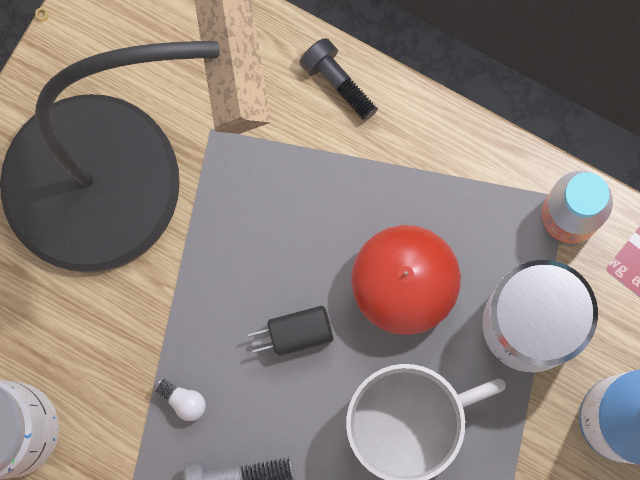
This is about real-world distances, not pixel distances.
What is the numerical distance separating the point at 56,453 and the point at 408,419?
273 millimetres

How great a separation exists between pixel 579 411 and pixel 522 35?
35.81 inches

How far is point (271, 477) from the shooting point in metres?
1.050

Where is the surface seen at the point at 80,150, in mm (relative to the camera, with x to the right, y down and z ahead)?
(-188, -70, 1100)

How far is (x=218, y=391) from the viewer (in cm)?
108.6

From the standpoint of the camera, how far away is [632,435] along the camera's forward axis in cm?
92.0

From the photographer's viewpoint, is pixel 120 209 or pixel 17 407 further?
pixel 120 209

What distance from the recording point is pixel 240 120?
0.794 m

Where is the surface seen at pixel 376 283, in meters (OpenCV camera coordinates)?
(0.041, 0.032, 1.019)

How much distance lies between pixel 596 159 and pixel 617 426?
1.143m

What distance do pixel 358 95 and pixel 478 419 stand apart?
266 mm

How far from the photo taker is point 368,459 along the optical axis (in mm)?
1068

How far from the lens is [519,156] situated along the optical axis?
1098 millimetres

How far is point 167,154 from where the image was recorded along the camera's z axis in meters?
1.096

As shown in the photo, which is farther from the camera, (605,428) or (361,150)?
(361,150)

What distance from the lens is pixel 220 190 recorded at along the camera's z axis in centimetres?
110.7

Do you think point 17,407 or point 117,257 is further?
point 117,257
